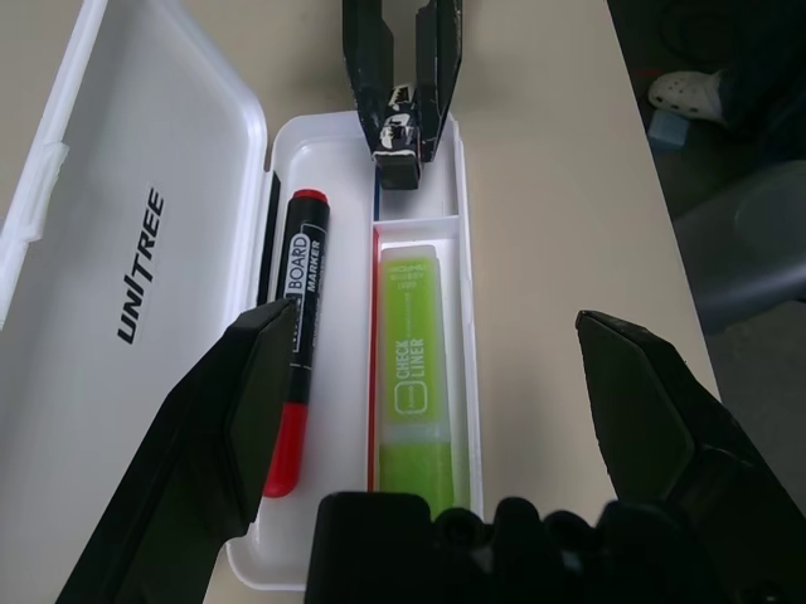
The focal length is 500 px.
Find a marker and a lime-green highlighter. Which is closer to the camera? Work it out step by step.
Marker: at (300, 277), depth ≈ 19.7 cm
Lime-green highlighter: at (412, 386), depth ≈ 17.7 cm
Comparison: 17.7 < 19.7
Answer: lime-green highlighter
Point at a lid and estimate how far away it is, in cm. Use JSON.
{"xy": [141, 269], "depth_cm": 15.9}
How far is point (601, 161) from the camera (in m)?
0.225
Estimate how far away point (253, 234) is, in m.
0.213
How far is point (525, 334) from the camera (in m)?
0.199
